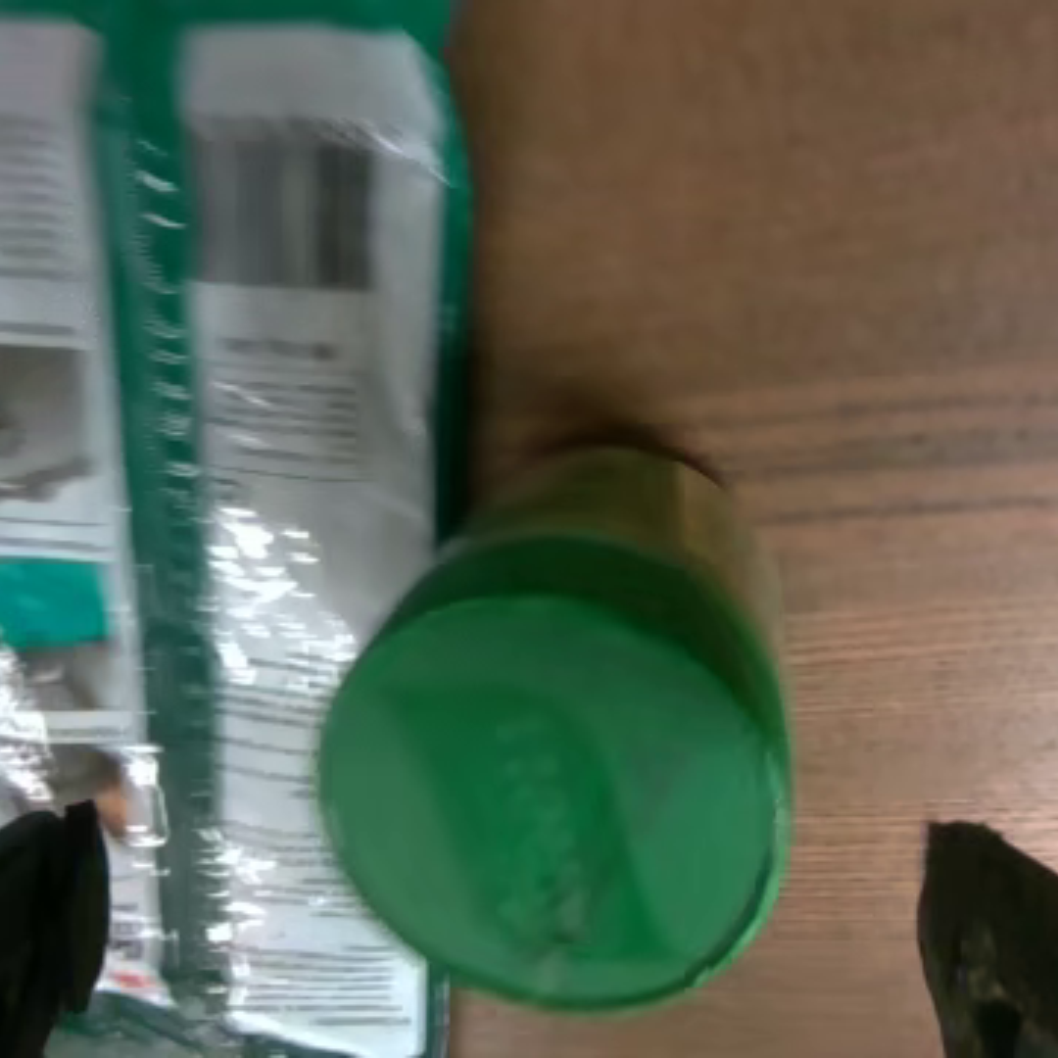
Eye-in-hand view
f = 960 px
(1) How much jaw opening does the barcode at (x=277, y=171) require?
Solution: 3.3 centimeters
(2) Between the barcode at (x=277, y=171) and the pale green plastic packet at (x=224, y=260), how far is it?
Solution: 2.0 centimeters
